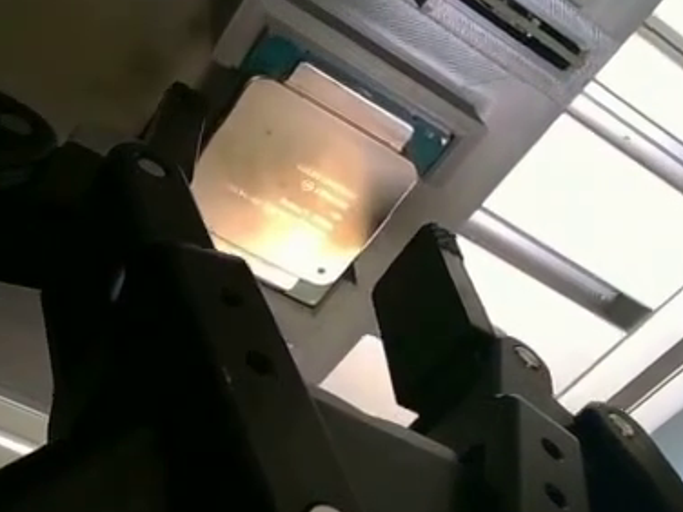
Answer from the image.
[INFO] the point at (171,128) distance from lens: 5.0 inches.
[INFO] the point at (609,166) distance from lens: 7.1 inches.
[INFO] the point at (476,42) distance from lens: 5.1 inches.
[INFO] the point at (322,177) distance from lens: 5.9 inches.
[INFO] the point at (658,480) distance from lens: 4.2 inches.
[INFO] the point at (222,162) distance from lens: 5.8 inches.
